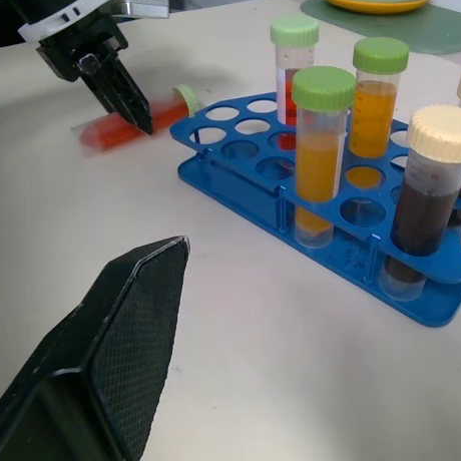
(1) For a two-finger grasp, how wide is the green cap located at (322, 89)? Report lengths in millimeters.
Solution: 31 mm
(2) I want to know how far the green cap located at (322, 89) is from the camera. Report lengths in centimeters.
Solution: 19.6 cm
